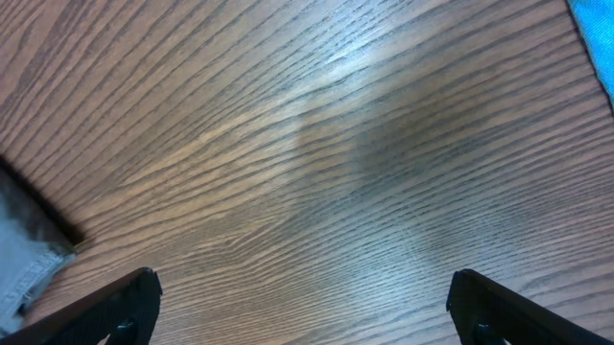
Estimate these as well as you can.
(1) My fingers vs the shorts near (20,261): how far apart, left to right, in meters?
Solution: The TCP must translate sideways to align with the shorts near (20,261), by 0.236 meters to the left.
(2) In the direction the gripper is pointing, how far off is the shorts near (20,261), in meters?
Solution: Counting only the direction the gripper points, the shorts near (20,261) is ahead of the jaw tips by 0.128 meters.
